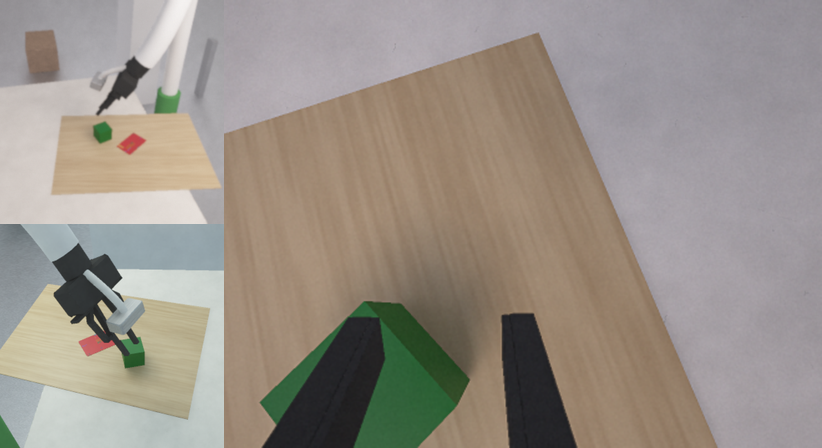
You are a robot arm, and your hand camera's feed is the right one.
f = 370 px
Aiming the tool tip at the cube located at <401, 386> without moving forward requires 0.6 inches left and 1.3 inches down.
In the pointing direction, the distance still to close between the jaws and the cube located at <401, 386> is 0.8 inches.
